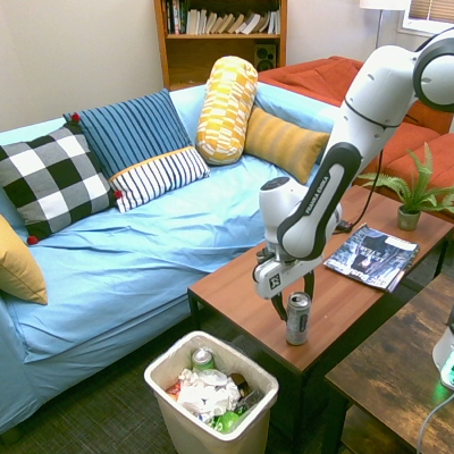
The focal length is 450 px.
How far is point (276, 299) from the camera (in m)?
1.062
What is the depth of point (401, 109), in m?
0.756
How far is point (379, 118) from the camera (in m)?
0.759
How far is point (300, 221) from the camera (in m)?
0.854
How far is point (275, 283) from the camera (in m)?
1.027
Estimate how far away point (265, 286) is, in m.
1.007
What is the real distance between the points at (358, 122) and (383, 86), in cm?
7.2
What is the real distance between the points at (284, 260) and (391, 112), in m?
0.407
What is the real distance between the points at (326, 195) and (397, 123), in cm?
17.4
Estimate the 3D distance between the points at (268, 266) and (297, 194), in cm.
17.9
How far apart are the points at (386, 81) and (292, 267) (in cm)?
48.0
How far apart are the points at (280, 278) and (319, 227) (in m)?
0.232
